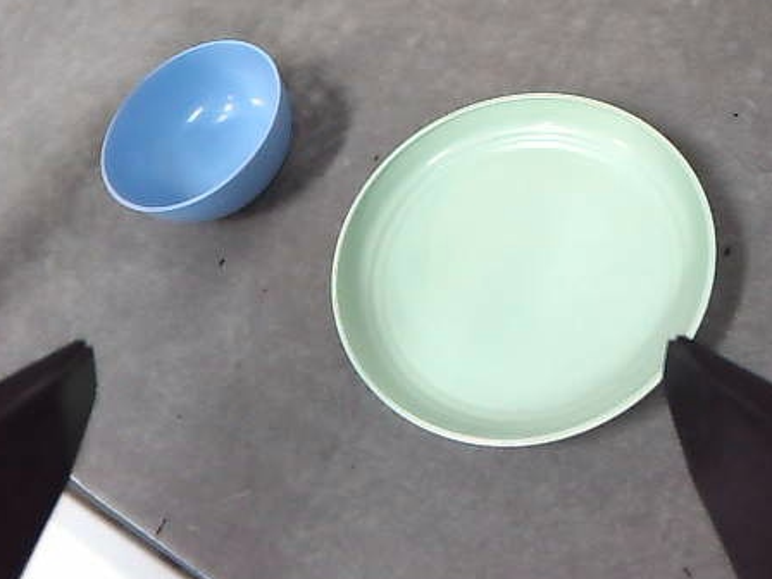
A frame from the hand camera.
- Judging by true size rather than image size, which is smaller: the green plate at x=524, y=255 or the blue bowl at x=199, y=136? Answer in JSON.
- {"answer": "blue bowl"}
- From the green plate at x=524, y=255, which vertical direction in the image leads to the blue bowl at x=199, y=136? Say up or down. Answer in JSON.
- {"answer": "up"}
- what sideways direction should the blue bowl at x=199, y=136 move in to be centred in the image horizontally? Answer in JSON.
- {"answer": "right"}
- hey, quick one: which side does the green plate at x=524, y=255 need to scoot toward to be centred horizontally in the picture? Answer in JSON.
- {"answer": "left"}
